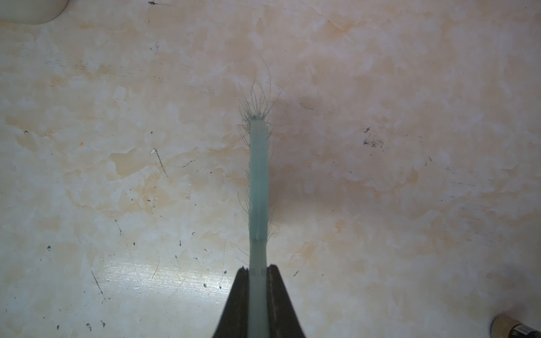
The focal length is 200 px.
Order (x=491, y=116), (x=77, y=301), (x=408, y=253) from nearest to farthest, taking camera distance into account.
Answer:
(x=77, y=301)
(x=408, y=253)
(x=491, y=116)

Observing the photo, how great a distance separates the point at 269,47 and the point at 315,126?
0.370 feet

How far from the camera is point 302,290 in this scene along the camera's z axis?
240 mm

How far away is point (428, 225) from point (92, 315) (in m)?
0.395

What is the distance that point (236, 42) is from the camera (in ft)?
0.829

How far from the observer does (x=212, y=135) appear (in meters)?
0.239

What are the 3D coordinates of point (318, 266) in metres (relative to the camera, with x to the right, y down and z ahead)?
(0.055, 0.105, 0.244)

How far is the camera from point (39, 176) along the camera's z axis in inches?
8.26

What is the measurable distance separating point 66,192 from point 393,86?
1.360 feet

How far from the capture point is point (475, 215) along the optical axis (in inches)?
10.88

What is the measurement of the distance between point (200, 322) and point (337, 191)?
0.680 feet

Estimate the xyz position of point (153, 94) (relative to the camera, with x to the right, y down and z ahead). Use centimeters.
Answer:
(-14.2, -8.5, 23.3)

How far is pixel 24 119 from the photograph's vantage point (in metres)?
0.212

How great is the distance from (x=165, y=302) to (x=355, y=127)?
0.295 meters

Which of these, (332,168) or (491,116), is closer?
(332,168)

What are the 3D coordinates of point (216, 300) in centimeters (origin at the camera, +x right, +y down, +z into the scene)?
(-6.1, 13.6, 22.6)

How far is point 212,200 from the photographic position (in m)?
0.234

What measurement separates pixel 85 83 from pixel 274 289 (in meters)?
0.299

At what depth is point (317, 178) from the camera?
25.3 centimetres

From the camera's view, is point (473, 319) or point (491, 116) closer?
point (473, 319)

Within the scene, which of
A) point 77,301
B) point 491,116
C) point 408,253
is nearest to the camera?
point 77,301

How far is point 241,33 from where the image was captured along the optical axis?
10.03 inches
